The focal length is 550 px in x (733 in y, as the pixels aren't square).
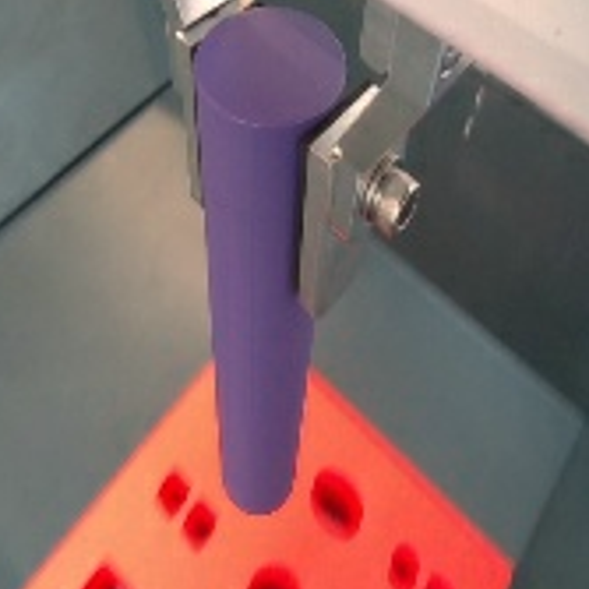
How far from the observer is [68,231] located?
523 millimetres

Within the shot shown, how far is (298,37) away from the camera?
5.02 inches

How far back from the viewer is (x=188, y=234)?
533 millimetres

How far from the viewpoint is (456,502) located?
43.3 centimetres

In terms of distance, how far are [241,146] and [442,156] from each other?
38.2 centimetres

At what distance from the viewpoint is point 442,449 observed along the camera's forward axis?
17.83 inches

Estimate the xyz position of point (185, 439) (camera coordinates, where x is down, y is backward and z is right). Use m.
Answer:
(0.077, -0.382, -0.078)

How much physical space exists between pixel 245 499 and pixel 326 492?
0.20 metres

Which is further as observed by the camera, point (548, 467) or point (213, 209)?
point (548, 467)

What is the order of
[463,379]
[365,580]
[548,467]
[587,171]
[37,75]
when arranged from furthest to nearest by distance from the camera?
[37,75], [463,379], [548,467], [587,171], [365,580]

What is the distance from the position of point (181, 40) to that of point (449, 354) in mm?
408

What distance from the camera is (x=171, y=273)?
1.677ft

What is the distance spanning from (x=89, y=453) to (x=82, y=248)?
163 mm

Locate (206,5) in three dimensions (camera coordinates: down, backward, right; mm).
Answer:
(-52, -132, -21)

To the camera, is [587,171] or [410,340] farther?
[410,340]

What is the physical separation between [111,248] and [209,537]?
0.26 m

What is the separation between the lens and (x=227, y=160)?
11.9cm

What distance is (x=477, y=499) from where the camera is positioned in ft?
1.43

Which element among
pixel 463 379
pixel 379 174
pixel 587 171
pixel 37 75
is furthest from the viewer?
pixel 37 75

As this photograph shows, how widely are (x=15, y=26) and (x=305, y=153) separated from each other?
521 millimetres

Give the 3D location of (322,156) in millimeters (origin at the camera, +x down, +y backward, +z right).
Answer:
(-20, -108, 5)

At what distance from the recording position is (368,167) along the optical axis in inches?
4.29

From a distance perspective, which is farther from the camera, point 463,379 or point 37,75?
point 37,75
